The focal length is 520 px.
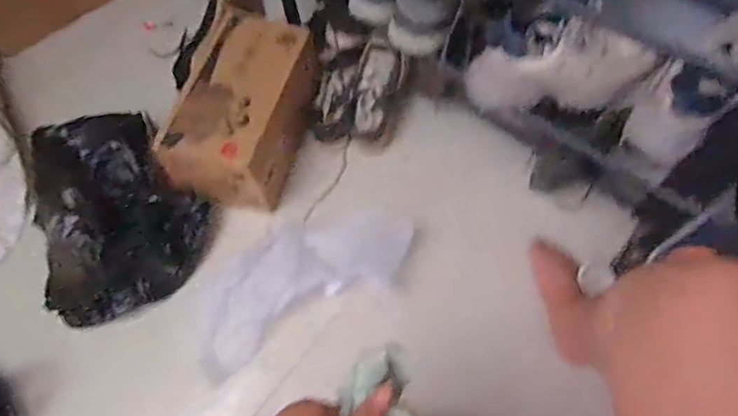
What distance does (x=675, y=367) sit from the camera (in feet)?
2.221

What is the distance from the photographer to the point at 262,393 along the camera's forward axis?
82.6cm

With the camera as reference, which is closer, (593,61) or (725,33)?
(725,33)

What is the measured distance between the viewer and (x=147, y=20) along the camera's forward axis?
1.186 m

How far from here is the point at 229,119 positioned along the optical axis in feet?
2.823

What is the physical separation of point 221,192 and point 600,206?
2.197 feet

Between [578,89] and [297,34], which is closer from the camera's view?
[578,89]

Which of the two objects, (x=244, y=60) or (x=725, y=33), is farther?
(x=244, y=60)

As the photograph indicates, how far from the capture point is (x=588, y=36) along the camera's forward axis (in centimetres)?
64.4

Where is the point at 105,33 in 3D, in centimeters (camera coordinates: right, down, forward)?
(-55.0, -36.5, 114.9)

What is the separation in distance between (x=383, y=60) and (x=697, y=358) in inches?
27.13

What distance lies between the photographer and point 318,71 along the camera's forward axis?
1019 mm

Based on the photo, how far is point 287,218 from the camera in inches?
37.67

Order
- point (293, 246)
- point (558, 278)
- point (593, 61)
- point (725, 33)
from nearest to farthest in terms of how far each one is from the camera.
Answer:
point (725, 33), point (593, 61), point (558, 278), point (293, 246)

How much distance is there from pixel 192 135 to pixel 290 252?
0.246m

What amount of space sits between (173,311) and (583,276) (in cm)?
69.4

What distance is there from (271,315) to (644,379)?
0.573 metres

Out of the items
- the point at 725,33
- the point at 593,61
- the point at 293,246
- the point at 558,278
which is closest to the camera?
the point at 725,33

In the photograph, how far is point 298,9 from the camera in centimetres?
98.7

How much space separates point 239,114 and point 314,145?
18.7 centimetres

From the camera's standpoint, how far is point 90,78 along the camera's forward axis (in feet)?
3.647

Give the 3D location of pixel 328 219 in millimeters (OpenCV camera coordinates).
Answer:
(-74, 22, 984)

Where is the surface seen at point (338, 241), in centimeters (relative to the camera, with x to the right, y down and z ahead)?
(-5.4, 5.9, 92.9)
